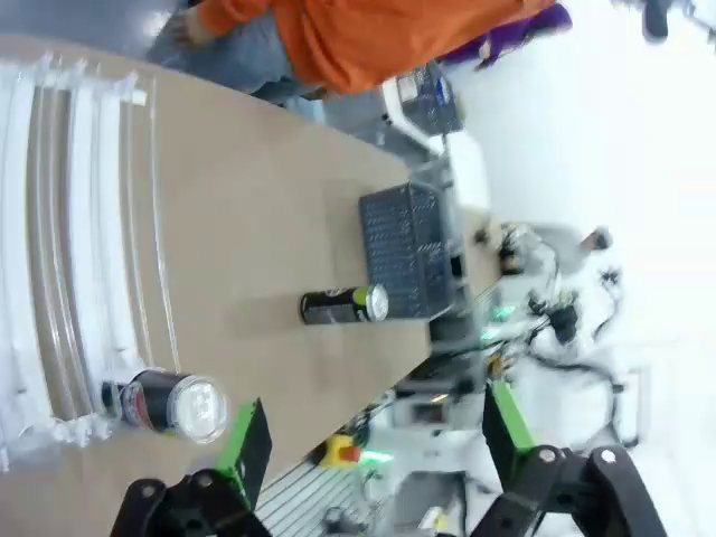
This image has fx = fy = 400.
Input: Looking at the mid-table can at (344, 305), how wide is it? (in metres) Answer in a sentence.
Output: The physical width of the mid-table can at (344, 305) comes out to 0.052 metres.
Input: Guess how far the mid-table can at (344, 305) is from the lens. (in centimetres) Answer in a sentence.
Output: The mid-table can at (344, 305) has a depth from the camera of 62.8 centimetres.
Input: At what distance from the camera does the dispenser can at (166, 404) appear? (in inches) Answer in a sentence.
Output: The estimated depth of the dispenser can at (166, 404) from the camera is 11.0 inches.
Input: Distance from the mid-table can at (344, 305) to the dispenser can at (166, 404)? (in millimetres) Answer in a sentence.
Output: A string stretched from the dispenser can at (166, 404) to the mid-table can at (344, 305) would measure 375 millimetres.
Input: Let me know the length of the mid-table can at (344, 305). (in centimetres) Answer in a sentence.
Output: The longest visible dimension of the mid-table can at (344, 305) is 15.0 centimetres.
